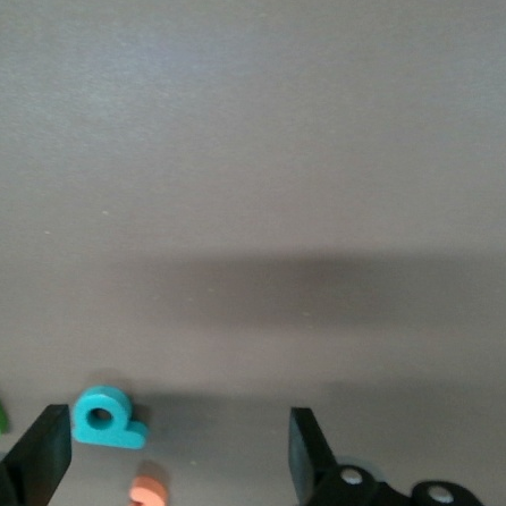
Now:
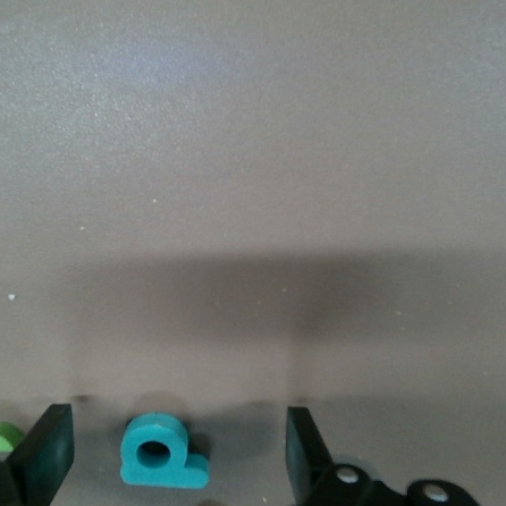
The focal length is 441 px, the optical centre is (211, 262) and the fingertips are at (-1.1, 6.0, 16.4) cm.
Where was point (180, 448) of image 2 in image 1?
[122, 415]
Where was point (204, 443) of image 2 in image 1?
[145, 412]
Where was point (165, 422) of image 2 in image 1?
[110, 393]
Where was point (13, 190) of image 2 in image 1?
out of view
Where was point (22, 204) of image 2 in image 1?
[0, 211]
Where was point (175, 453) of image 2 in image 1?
[117, 419]
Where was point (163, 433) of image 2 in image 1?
[108, 402]
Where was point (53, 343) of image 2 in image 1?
[24, 324]
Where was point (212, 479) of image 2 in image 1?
[149, 442]
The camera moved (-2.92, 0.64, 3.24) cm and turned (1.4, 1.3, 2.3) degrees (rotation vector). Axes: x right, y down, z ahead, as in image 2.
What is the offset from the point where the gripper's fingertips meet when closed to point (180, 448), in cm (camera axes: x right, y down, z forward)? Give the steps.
Match in image 1: (122, 415)
Lens distortion: small
Without the rotation = (122, 415) rotated by (-1.4, -1.3, -2.3) degrees = (117, 432)
Shift in x = 117 - 180 = -63 px
Pixels from centre = 117 - 211 = -94 px
Depth = (focal length * move right - pixels from centre * move ahead) / shift = (441 * (-2.92) - (-94) * 3.24) / (-63) = (-1287.72 - (-304.56)) / (-63) = -983.16 / (-63) = 15.6 cm
Right of the camera = (x - centre x) * depth / focal length = (180 - 211) * 15.6 / 441 = -1.1 cm
Down from the camera = (y - centre y) * depth / focal length = (448 - 262) * 15.6 / 441 = 6.6 cm
Offset = (right, down, depth) - fingertips = (-1.1, 6.6, 15.6) - (-1.1, 6.0, 16.4) = (0.0, 0.6, -0.8) cm
Is that point where the fingertips would close? yes
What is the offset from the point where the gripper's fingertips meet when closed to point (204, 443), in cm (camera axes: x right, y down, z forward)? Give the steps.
Match in image 1: (145, 412)
Lens distortion: small
Without the rotation = (145, 412) rotated by (-1.4, -1.3, -2.3) degrees = (140, 427)
Shift in x = 140 - 204 = -64 px
Pixels from centre = 140 - 211 = -71 px
Depth = (focal length * move right - pixels from centre * move ahead) / shift = (441 * (-2.92) - (-71) * 3.24) / (-64) = (-1287.72 - (-230.04)) / (-64) = -1057.68 / (-64) = 16.5 cm
Right of the camera = (x - centre x) * depth / focal length = (204 - 211) * 16.5 / 441 = -0.3 cm
Down from the camera = (y - centre y) * depth / focal length = (443 - 262) * 16.5 / 441 = 6.8 cm
Offset = (right, down, depth) - fingertips = (-0.3, 6.8, 16.5) - (-1.1, 6.0, 16.4) = (0.8, 0.8, 0.1) cm
Is that point where the fingertips would close? yes
